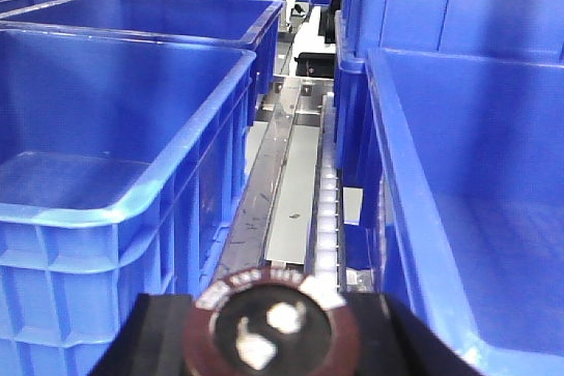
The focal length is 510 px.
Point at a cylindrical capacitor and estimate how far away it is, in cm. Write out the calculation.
Location: (272, 347)
Edges: (186, 362), (357, 362)
Span in the image = 357 - 186 = 171 px
Actual span: about 2.7 cm
Distance from the camera = focal length * actual span / span in the image = 510 * 2.7 / 171 = 8.1 cm
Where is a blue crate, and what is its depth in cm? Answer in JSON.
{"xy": [111, 136], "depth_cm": 65.8}
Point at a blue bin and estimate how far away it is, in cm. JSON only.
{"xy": [486, 140], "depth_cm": 58.0}
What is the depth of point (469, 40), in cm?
55.2
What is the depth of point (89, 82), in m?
0.63
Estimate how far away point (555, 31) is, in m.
0.53
